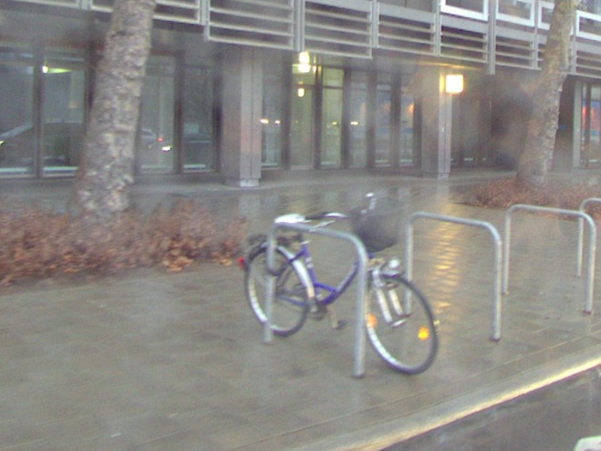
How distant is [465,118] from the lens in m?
30.5

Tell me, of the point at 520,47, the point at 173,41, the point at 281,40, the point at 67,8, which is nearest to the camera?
the point at 67,8

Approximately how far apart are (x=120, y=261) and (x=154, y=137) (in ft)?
40.5

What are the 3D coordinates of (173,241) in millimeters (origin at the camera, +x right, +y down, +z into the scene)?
(-1352, 162, 8215)

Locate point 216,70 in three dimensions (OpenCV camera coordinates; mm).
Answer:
(-2192, -3899, 19930)

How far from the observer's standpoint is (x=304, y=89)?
24.7 metres

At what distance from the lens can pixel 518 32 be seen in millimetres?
22028

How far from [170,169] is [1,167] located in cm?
451

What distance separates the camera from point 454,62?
73.6ft

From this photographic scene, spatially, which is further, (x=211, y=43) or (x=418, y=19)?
(x=418, y=19)

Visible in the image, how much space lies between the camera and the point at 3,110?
2653 cm

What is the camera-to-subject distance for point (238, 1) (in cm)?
1612

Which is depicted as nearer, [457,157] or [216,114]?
[216,114]

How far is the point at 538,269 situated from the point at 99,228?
4708 mm

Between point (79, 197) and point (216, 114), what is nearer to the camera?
point (79, 197)

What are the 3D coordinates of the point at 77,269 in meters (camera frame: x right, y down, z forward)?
(-2.14, 0.40, 7.44)

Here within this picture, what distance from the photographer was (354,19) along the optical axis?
61.3ft

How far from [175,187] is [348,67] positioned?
29.6 feet

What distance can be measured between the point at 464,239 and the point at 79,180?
17.0ft

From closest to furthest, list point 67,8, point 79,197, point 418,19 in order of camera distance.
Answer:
point 79,197, point 67,8, point 418,19

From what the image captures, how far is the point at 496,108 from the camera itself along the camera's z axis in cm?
2925

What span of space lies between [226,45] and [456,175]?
9017mm

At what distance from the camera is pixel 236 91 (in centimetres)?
1716
